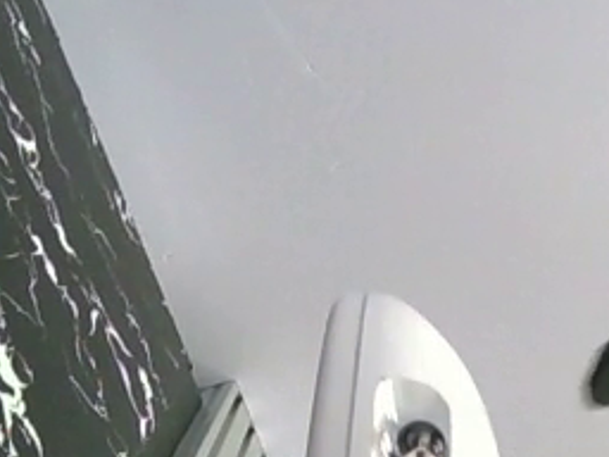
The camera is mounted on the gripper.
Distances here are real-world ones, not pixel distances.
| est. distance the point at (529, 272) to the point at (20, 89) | 396 mm |
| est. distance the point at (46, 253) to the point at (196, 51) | 246 mm |
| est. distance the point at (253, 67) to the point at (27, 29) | 169 mm |
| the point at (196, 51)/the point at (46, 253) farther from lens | The point at (196, 51) |
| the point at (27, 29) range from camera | 624 mm |
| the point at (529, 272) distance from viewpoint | 739 mm |
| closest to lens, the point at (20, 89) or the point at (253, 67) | The point at (20, 89) |
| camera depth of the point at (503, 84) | 707 mm |
